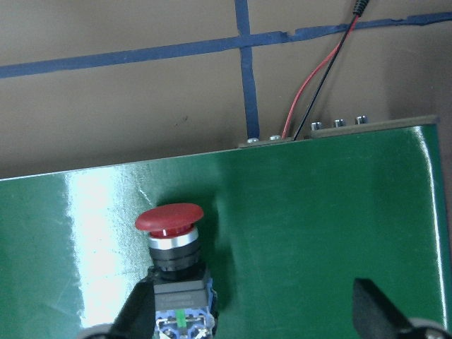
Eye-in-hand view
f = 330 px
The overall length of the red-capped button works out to 3.9 cm.
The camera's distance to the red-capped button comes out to 18.8 cm.
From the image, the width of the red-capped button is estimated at 2.1 cm.
